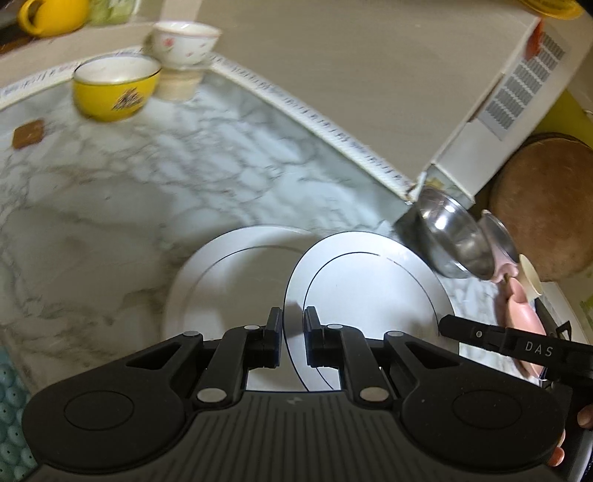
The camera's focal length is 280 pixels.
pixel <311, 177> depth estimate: 39.5 centimetres
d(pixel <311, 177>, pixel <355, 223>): 9.2 centimetres
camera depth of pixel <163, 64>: 32.0 centimetres
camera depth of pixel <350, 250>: 21.0 centimetres
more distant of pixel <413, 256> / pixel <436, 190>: pixel <436, 190>
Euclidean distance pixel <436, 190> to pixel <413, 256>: 26.5 centimetres
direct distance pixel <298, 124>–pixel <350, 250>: 25.6 centimetres
